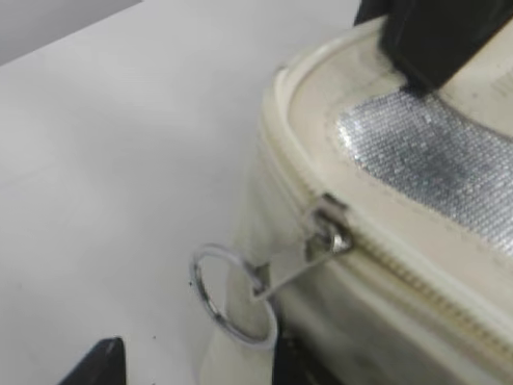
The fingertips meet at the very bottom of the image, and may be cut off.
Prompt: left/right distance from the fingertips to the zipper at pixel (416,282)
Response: 3.7 cm right

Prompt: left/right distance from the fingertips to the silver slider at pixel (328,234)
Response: 2.4 cm right

